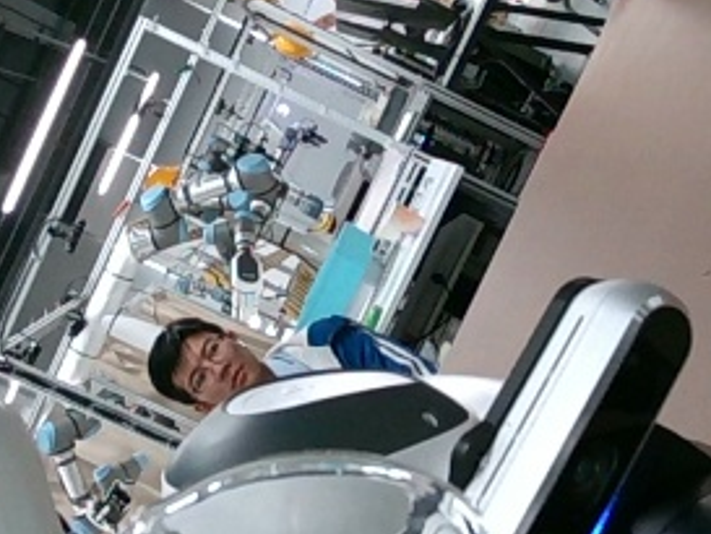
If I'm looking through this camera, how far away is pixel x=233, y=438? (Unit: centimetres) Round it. 33
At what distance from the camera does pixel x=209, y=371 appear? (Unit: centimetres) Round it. 210
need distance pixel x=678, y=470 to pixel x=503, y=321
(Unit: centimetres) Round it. 96
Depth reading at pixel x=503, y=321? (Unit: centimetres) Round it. 122
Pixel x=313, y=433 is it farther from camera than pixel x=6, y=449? No.
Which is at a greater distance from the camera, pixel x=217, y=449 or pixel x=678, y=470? pixel x=217, y=449
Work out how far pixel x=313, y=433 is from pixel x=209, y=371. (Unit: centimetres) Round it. 181
